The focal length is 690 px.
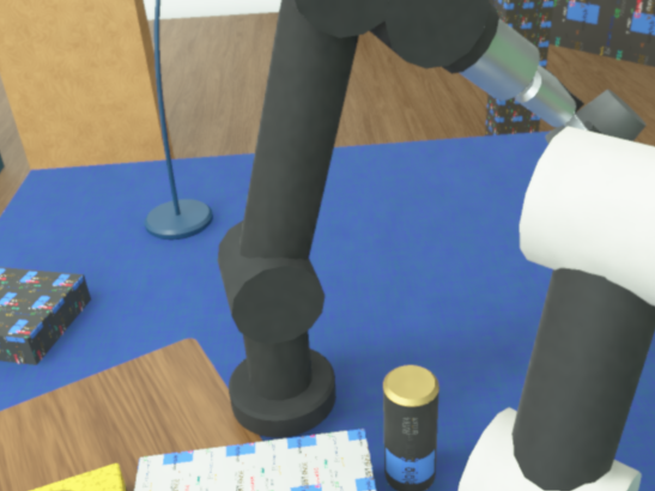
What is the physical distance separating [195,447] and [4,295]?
382 millimetres

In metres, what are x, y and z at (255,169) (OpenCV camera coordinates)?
(-0.068, -0.072, 0.656)

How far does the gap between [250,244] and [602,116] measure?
1.282ft

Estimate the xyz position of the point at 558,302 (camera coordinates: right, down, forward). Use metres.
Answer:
(0.172, 0.042, 0.510)

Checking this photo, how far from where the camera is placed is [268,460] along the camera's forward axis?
677 millimetres

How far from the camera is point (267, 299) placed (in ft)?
2.242

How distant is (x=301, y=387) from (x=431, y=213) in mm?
487

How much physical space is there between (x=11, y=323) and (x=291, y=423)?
1.331 feet

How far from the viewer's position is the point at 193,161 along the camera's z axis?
1392 mm

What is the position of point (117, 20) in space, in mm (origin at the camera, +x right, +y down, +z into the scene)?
(-503, -540, 1676)

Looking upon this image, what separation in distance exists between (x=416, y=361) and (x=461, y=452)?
14.9 cm

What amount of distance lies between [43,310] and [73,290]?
0.056 m

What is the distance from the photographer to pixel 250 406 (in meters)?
0.776

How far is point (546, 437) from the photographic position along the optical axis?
533mm

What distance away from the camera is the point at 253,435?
2.582 ft

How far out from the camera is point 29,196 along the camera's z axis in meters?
1.301

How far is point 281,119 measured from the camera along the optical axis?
24.26 inches

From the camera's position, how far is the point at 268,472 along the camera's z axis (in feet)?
2.182
